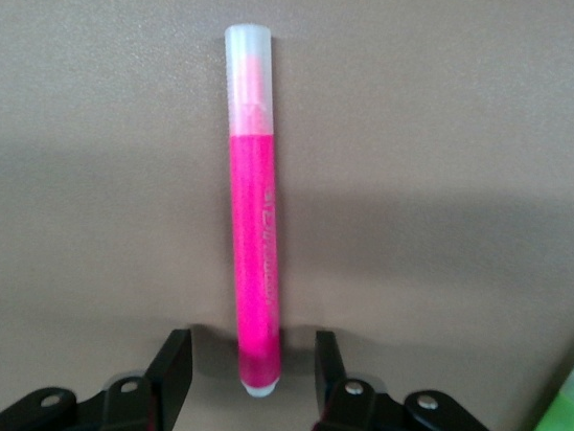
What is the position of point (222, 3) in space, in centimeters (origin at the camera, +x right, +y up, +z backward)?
(-2.3, 7.4, -13.8)

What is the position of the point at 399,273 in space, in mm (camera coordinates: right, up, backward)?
(43, -22, -154)

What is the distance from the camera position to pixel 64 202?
0.507 ft

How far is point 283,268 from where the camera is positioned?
15.6 cm

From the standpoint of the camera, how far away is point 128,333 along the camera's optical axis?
6.46 inches

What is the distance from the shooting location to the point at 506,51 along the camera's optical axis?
0.137m

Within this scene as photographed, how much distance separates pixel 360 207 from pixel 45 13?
13.3 cm

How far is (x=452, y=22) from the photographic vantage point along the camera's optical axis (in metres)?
0.136

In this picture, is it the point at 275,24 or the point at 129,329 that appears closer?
the point at 275,24

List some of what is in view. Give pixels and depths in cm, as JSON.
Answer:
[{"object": "magenta pen", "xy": [256, 257], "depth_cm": 14.1}]

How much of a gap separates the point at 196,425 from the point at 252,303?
6.8 cm

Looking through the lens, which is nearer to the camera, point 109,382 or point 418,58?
point 418,58

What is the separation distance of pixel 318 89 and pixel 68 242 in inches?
4.43

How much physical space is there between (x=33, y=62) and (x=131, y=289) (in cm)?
9.2

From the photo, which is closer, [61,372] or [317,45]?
[317,45]

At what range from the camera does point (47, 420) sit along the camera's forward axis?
101mm

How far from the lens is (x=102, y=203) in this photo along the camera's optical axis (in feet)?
0.505

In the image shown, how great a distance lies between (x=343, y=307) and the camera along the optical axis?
15.8 cm
